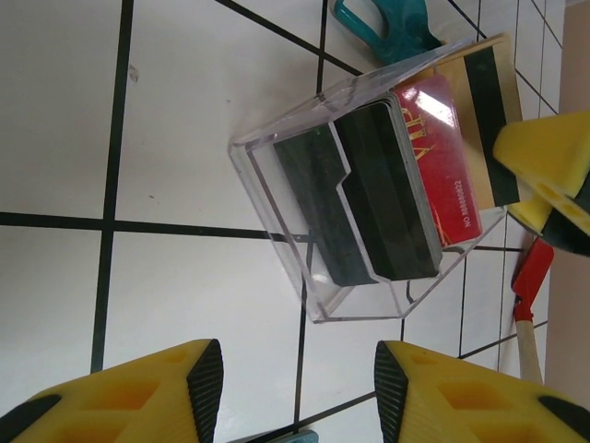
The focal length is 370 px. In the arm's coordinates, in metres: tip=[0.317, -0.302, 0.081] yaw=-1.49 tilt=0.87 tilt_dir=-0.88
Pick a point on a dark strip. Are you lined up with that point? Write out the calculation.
Dark strip: at (480, 64)
Going straight down, the gripper lands at: (173, 307)
Offset right in the image ≈ 0.116 m
Offset up in the image ≈ 0.109 m
Image right, in the arm's axes = (cos(yaw), sin(yaw)) = (cos(-1.49), sin(-1.49)) = (0.081, -0.997)
Image up, in the arm's axes = (-sin(yaw), cos(yaw)) = (0.997, 0.081)
Move = offset right · image right + offset up · image up = 0.116 · (0.081, -0.997) + 0.109 · (0.997, 0.081) = (0.118, -0.107) m
Goal = tip + move = (0.317, -0.302) + (0.118, -0.107) = (0.435, -0.409) m
Distance to move = √(0.118² + (-0.107)²) = 0.159 m
Lined up (within 0.02 m)? 0.159 ≥ 0.02, so no
